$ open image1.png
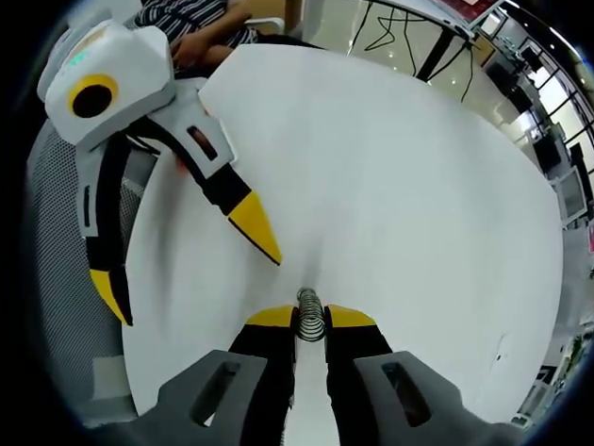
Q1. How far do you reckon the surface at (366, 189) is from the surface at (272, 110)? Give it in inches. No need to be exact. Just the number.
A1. 6

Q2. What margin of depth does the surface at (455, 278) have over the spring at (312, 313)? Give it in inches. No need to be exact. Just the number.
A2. 3

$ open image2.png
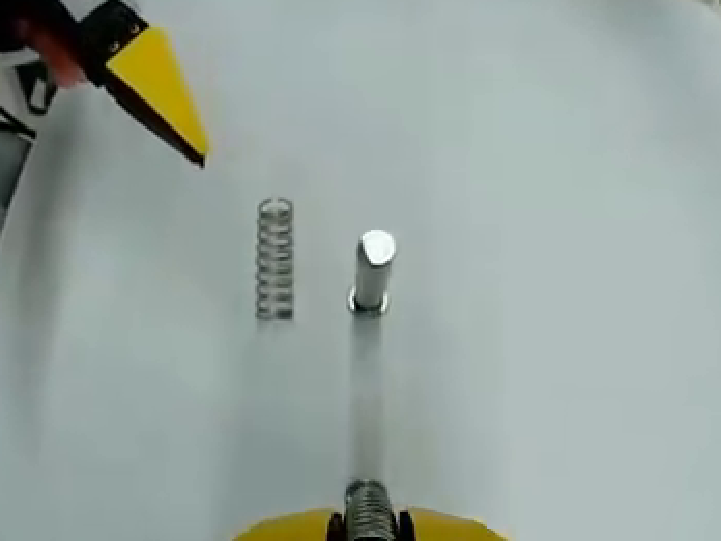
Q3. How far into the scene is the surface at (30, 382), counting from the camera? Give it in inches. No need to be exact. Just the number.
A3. 7

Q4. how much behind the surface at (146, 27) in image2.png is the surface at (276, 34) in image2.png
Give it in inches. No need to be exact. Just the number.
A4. 5

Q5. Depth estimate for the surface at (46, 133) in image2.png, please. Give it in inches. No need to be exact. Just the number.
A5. 9

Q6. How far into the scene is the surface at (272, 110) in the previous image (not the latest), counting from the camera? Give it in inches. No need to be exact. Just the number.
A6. 9

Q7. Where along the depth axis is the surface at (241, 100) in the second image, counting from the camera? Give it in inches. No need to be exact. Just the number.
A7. 9

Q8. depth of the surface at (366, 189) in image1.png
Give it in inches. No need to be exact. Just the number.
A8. 8

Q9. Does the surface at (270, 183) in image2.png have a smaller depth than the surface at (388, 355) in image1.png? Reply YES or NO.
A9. NO

